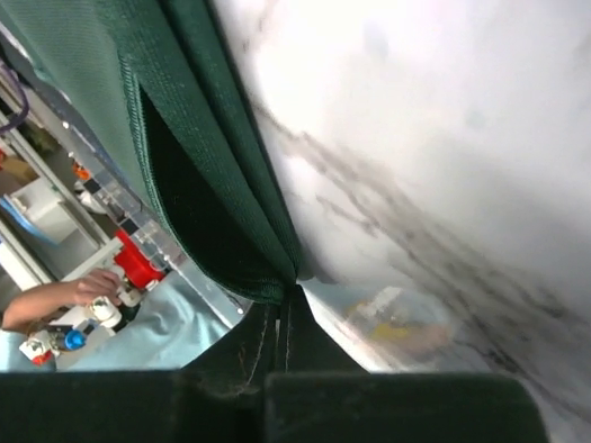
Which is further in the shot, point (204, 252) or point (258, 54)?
point (204, 252)

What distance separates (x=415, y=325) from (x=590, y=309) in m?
0.050

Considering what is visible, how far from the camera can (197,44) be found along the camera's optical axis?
74mm

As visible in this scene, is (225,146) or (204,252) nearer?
(225,146)

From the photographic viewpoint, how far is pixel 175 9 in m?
0.071

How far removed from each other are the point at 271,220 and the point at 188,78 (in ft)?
0.142

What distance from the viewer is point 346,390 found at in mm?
33

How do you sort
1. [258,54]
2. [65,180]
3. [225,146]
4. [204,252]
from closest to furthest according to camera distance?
1. [258,54]
2. [225,146]
3. [204,252]
4. [65,180]

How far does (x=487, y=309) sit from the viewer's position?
69 mm

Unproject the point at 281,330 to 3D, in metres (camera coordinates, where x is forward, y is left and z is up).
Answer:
(0.102, 0.003, -0.025)

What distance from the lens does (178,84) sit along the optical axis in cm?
8.0

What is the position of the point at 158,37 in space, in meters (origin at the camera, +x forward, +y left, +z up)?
(0.074, 0.023, 0.031)

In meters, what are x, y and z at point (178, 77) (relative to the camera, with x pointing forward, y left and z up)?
(0.079, 0.021, 0.026)

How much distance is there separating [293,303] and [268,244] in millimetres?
19

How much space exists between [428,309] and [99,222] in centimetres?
234.5

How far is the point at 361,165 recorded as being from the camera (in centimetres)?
6.9

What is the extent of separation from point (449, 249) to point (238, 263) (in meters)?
0.071

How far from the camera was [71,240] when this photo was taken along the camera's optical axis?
2.263m

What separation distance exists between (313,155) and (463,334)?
0.044 m

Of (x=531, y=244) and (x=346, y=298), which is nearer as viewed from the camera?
(x=531, y=244)

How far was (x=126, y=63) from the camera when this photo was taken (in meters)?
0.082

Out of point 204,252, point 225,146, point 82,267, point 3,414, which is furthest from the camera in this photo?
point 82,267

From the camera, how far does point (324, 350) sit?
89 millimetres
